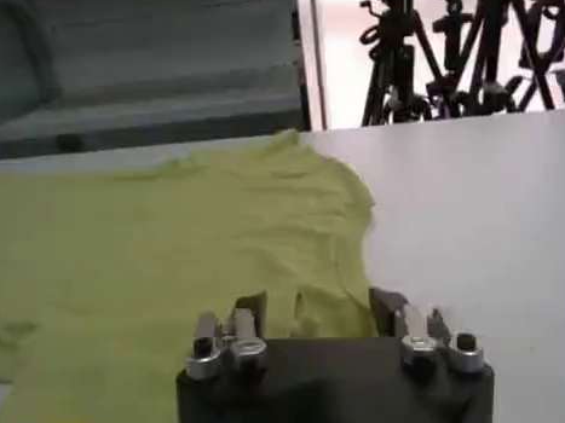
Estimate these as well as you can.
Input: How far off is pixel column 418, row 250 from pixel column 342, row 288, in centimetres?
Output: 7.2 cm
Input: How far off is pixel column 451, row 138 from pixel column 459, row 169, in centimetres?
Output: 9.0 cm
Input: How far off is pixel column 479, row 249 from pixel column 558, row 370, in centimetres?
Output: 10.9 cm
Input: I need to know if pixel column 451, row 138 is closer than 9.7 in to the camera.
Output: No
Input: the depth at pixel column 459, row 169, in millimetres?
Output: 406 mm
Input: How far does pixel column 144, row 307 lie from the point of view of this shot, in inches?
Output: 11.5 in
